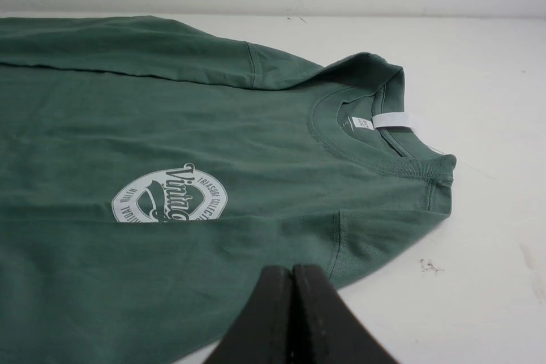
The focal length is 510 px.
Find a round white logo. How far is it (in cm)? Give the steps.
Pixel: (176, 195)
Edges: (116, 195), (224, 190)
Apparent size = sqrt((224 - 116)^2 + (195 - 190)^2) = 108 px
Physical size: about 8.1 cm
Depth = focal length * physical size / apparent size = 510 * 8.1 / 108 = 38.2 cm
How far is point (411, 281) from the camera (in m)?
0.324
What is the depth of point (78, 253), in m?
0.338
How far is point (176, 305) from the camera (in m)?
0.304
